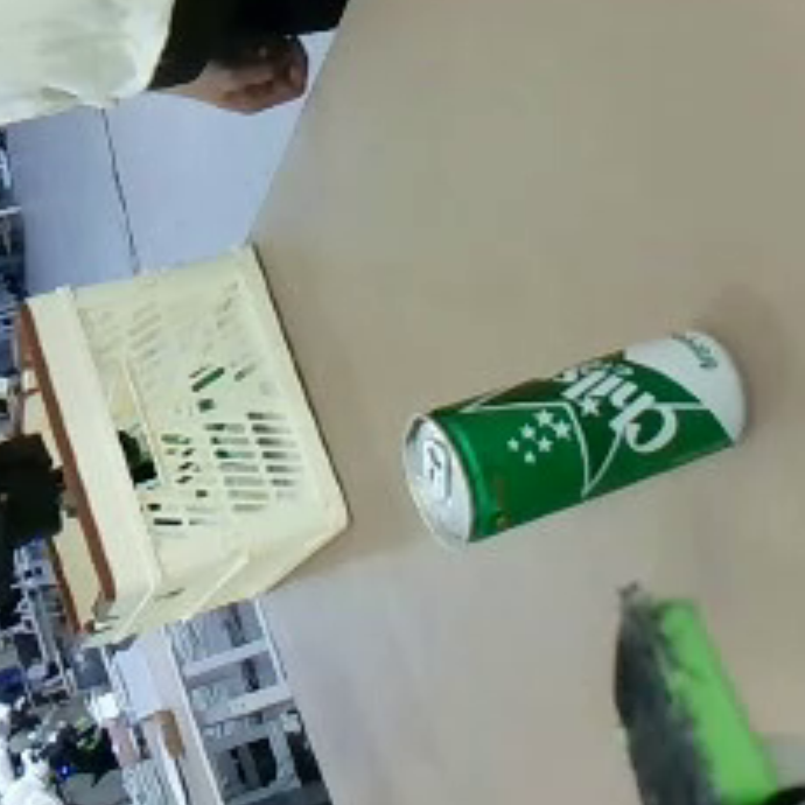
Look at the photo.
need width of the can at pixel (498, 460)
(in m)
0.05 m, roughly.

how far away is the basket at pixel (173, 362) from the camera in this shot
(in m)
It's roughly 1.00 m from the lens.

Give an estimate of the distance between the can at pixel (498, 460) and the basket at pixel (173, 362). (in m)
Around 0.58 m.

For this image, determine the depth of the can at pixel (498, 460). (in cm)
I'd estimate 45 cm.

